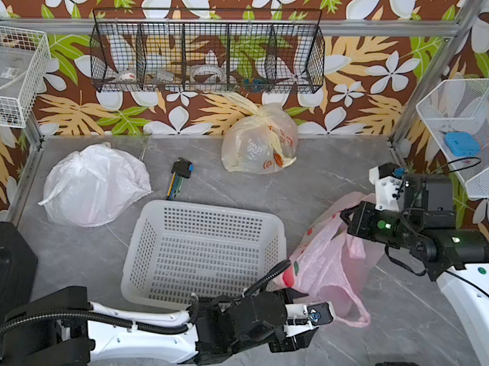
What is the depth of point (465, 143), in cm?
85.6
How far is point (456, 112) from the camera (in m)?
0.99
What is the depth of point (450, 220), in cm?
56.3
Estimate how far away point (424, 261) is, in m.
0.53
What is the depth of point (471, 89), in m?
0.94
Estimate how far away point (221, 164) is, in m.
1.13
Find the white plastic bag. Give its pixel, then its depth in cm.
(113, 182), 96.6 cm
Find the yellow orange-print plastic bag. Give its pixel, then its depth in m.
(263, 142), 1.068 m
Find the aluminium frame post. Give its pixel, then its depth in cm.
(437, 74), 104.8 cm
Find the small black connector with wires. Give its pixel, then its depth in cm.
(181, 170), 112.4 cm
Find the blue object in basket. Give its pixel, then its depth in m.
(462, 143), 0.847 m
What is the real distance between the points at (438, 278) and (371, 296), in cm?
41.9
